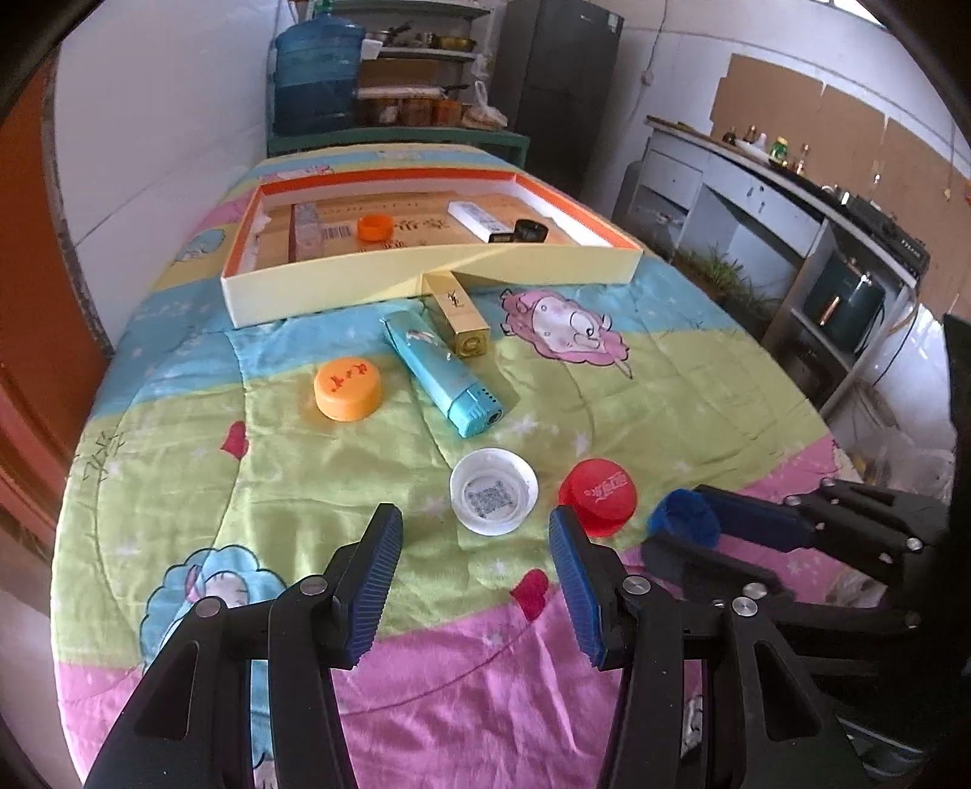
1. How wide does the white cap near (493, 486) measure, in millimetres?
Approx. 31 mm
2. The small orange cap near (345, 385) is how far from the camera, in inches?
Approx. 5.9 in
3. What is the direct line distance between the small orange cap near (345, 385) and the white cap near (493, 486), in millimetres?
Approx. 74 mm
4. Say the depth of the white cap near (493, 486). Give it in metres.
Approx. 0.136 m
